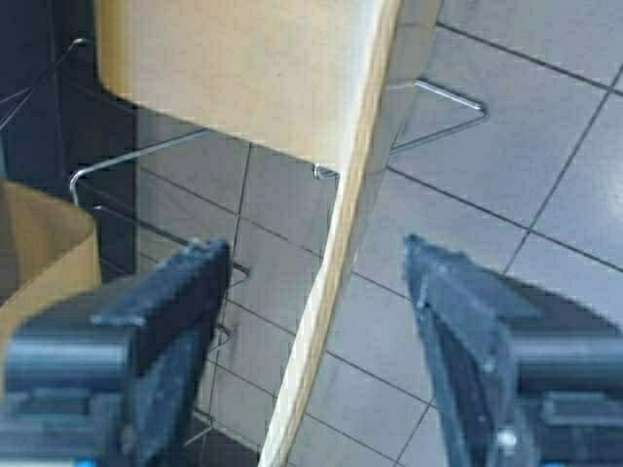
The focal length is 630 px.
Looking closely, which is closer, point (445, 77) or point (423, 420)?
point (445, 77)

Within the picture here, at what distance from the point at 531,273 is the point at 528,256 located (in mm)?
41

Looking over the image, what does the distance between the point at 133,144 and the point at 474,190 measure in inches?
29.83

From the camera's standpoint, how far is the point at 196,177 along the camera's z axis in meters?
1.36

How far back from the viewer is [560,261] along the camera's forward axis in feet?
3.69

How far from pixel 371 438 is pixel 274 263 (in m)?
0.56

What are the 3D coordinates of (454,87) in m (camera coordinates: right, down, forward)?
(0.187, -0.212, 1.024)

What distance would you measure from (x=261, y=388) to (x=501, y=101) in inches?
41.26

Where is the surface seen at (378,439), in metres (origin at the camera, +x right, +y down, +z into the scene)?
(0.098, 0.576, 1.603)

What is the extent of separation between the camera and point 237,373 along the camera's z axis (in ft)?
5.52

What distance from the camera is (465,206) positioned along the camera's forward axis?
44.78 inches

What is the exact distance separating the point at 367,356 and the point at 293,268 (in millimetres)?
277

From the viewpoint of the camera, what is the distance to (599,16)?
0.89 m

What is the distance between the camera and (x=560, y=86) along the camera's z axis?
3.150 ft

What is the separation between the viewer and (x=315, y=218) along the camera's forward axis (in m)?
1.29

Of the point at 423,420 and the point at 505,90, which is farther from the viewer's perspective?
the point at 423,420

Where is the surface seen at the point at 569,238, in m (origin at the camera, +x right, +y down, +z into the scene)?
(0.403, 0.040, 1.092)

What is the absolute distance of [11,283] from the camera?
102.0 centimetres

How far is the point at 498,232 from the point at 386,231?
0.22 meters

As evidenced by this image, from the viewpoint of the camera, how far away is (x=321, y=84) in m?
0.72

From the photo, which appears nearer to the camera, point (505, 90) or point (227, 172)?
point (505, 90)
